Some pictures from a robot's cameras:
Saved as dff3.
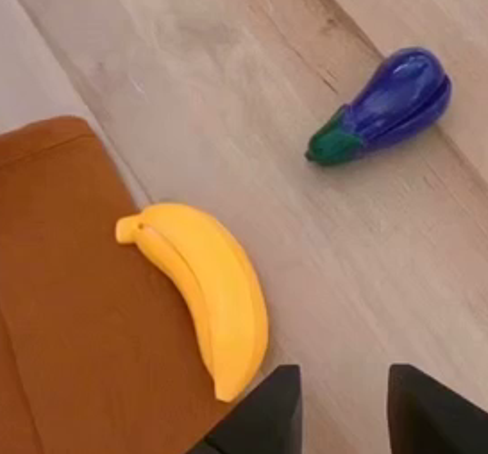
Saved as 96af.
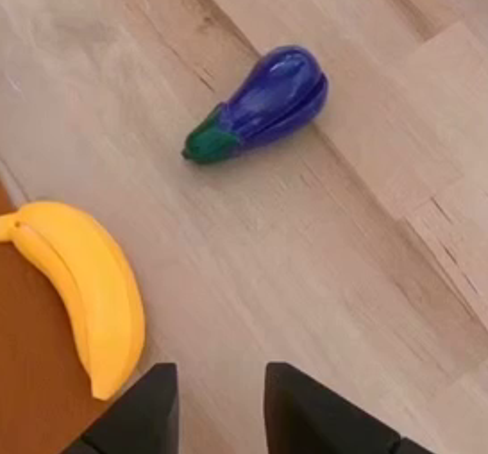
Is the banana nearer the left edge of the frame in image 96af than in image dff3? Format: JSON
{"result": "yes"}

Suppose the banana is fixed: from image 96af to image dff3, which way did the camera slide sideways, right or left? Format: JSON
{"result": "left"}

